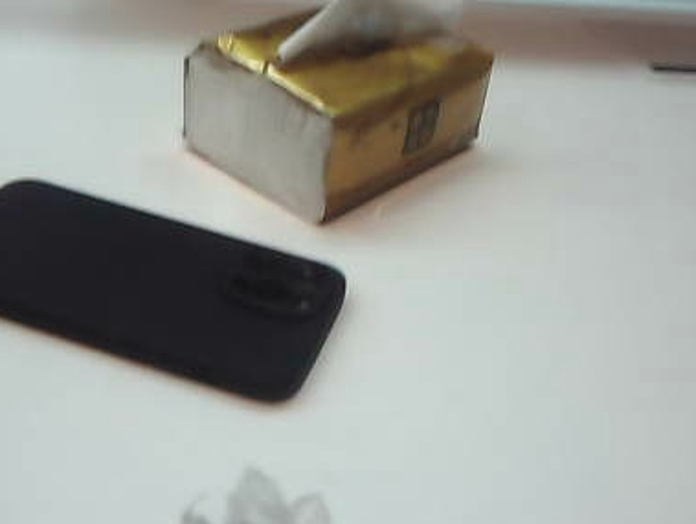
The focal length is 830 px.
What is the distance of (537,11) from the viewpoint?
685mm

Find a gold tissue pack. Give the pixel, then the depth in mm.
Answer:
(333, 113), 362 mm

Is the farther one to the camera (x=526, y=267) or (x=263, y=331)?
(x=526, y=267)

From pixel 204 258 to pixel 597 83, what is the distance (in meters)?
0.350

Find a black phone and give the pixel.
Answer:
[131, 284]

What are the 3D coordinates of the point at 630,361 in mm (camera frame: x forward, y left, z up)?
(342, -112, -39)

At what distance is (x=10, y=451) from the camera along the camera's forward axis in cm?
26.3

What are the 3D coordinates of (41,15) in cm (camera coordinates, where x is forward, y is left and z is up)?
(55.4, 20.9, 16.8)

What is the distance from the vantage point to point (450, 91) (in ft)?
1.394

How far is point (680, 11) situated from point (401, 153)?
436 mm

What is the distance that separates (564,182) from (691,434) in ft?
0.587

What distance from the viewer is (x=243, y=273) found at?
0.335m

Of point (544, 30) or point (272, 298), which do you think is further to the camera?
point (544, 30)

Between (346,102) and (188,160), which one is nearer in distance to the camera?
(346,102)

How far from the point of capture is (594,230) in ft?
1.381

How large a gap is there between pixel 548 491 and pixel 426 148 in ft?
0.673

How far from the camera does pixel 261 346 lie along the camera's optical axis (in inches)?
12.00

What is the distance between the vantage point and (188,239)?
13.76 inches

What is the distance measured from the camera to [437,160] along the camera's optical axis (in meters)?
0.452
